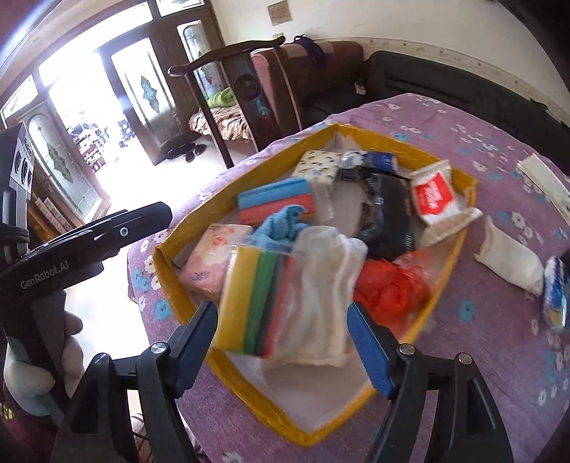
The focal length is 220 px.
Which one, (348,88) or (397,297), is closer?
(397,297)

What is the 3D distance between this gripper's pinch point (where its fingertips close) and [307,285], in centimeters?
3.7

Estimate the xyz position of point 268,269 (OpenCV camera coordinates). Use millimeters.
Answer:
(-10, 17, 162)

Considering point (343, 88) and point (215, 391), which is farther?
point (343, 88)

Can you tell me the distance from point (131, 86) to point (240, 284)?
309.1 cm

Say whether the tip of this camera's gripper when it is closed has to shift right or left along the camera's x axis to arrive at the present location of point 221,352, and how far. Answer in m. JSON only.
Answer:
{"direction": "left", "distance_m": 0.047}

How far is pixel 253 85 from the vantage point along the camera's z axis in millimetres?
656

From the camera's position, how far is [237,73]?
0.603 m

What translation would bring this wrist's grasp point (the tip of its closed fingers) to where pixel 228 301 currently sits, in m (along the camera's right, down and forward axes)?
(-0.039, 0.003, 0.018)

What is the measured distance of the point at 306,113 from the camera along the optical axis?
48.10 inches

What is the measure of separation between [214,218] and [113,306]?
5.016ft

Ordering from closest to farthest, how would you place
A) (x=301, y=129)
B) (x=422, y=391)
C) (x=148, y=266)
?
(x=422, y=391), (x=148, y=266), (x=301, y=129)

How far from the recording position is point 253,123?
0.735 m

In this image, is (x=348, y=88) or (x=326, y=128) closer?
(x=326, y=128)

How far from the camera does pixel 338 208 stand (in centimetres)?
23.6

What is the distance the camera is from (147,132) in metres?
2.186

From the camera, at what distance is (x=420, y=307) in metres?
0.134

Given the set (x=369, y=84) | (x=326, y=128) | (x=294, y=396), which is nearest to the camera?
(x=294, y=396)

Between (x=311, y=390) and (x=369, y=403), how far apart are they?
0.047 m

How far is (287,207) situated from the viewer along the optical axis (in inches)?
7.36

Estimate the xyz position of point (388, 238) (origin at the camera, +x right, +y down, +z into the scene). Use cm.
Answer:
(9.1, -0.7, 17.0)

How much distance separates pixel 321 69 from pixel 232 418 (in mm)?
1619

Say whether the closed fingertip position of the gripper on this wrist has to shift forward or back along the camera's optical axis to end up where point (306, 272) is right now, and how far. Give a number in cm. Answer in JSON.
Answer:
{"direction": "forward", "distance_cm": 3.7}

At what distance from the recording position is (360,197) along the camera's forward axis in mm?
239

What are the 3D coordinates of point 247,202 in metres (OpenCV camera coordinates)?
(-0.038, -0.048, 0.240)

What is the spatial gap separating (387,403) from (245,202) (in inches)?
9.41

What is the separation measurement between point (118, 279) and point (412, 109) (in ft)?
6.373
